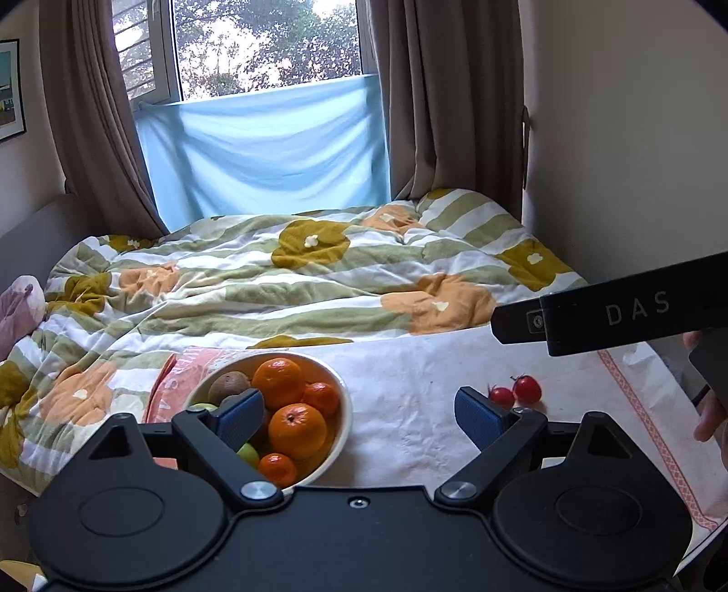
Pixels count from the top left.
Query: Between the surface at 441,199 and the surface at 446,531, which is further from where the shot was taken?
Result: The surface at 441,199.
Query: Between the surface at 567,85 and the surface at 360,63, which is at greater depth?
Result: The surface at 360,63.
Query: Quick one: depth of the surface at 87,214? A rough figure will do.
Result: 1209 millimetres.
Query: Estimate the camera's range to the surface at 194,73. A rough figure will do.
Result: 1130 millimetres.
